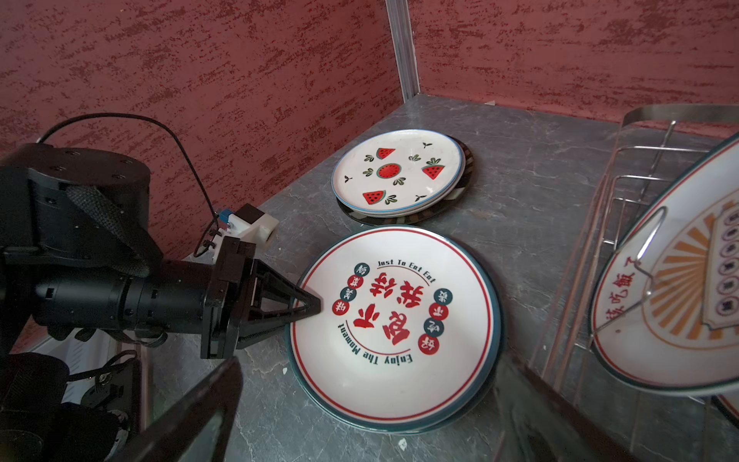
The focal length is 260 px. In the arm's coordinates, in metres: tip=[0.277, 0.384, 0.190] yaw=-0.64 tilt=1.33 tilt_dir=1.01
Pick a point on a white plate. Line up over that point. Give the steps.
White plate: pixel (393, 357)
Where the gripper would land: (431, 461)
Offset right in the image ≈ -0.020 m
Offset up in the image ≈ 0.071 m
Image right, in the arm's axes = (cos(yaw), sin(yaw)) = (cos(-0.64), sin(-0.64)) = (0.802, -0.597)
Image up, in the arm's axes = (-sin(yaw), cos(yaw)) = (0.597, 0.802)
Move = offset right × image right + offset up × image up = -0.020 × (0.802, -0.597) + 0.071 × (0.597, 0.802) = (0.026, 0.069) m
Target = tip + move = (0.277, 0.384) + (0.026, 0.069) = (0.303, 0.453) m
Length of the move = √(0.026² + 0.069²) = 0.074 m
Lined up to begin with (within 0.02 m)? 0.074 ≥ 0.02, so no
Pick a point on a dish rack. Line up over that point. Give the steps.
Dish rack: pixel (668, 435)
Where the gripper would land: (431, 461)
Offset right in the image ≈ 0.162 m
Offset up in the image ≈ 0.005 m
Image right, in the arm's axes = (cos(yaw), sin(yaw)) = (cos(-0.64), sin(-0.64)) = (0.802, -0.597)
Image up, in the arm's axes = (-sin(yaw), cos(yaw)) = (0.597, 0.802)
Move = offset right × image right + offset up × image up = 0.162 × (0.802, -0.597) + 0.005 × (0.597, 0.802) = (0.133, -0.093) m
Target = tip + move = (0.277, 0.384) + (0.133, -0.093) = (0.410, 0.291) m
Length of the move = √(0.133² + (-0.093)²) = 0.162 m
Lined up to begin with (within 0.02 m)? 0.162 ≥ 0.02, so no
